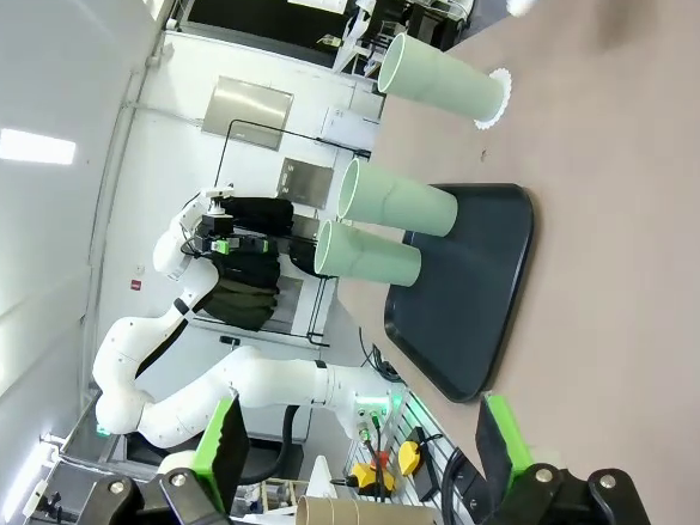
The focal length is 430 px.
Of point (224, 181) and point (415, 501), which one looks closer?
point (415, 501)

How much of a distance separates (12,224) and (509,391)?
3.252m

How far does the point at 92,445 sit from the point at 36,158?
3.088 metres

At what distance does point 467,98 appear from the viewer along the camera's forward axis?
21.23 inches

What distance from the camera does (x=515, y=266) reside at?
45.3 cm

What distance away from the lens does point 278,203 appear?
13.295 feet

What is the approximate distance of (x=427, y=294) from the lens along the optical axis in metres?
0.647

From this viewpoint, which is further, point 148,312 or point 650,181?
point 148,312

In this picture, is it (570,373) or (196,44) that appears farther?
(196,44)

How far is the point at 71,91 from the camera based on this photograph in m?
2.730

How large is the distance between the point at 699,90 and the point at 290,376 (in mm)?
887

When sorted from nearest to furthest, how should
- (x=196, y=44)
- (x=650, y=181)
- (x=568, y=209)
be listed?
1. (x=650, y=181)
2. (x=568, y=209)
3. (x=196, y=44)

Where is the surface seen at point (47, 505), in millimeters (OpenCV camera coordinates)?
(-486, 379, 492)

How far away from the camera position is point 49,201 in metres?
2.870

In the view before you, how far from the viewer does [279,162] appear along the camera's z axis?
14.068 ft

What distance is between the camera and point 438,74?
1.685 feet

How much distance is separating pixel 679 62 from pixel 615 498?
366 millimetres

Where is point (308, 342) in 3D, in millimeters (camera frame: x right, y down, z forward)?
(-451, 860, 4606)

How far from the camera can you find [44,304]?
302.7 cm

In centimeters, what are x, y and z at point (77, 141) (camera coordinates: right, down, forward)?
(-229.0, -104.9, 306.9)

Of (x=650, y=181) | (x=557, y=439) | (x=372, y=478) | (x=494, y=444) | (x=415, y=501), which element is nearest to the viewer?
(x=494, y=444)

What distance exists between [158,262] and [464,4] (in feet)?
9.507

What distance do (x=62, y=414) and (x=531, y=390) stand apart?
4.776 metres
